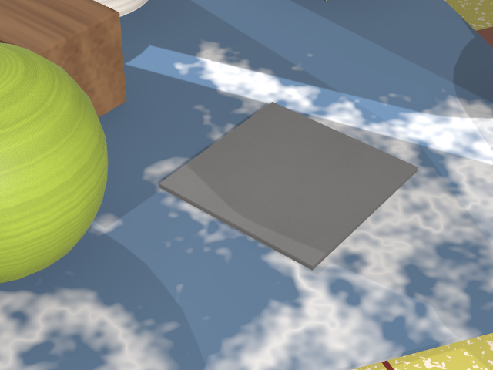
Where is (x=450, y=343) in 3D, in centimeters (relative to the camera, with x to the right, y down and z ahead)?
(6.4, 5.0, 29.8)

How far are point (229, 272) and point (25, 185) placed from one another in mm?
80

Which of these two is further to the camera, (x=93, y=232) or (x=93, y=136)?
(x=93, y=232)

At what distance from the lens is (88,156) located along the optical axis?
0.29 metres

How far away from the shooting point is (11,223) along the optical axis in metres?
0.27

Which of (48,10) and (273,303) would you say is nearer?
(273,303)

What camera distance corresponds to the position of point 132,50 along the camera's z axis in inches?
16.83

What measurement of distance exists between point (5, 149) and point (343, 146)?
0.484 ft

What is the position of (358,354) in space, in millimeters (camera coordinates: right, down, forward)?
(34, 52, 291)

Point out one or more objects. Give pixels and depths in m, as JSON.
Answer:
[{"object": "tile", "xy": [290, 183], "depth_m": 0.352}]

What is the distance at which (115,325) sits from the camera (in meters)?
0.30

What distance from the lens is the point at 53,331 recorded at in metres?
0.30

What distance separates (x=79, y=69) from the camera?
0.36 meters

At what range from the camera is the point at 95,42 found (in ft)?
1.20

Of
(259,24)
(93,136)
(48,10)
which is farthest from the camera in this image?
(259,24)

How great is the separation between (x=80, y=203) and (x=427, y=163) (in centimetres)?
14.4

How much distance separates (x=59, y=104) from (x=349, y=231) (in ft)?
0.36

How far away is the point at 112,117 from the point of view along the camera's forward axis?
1.270ft
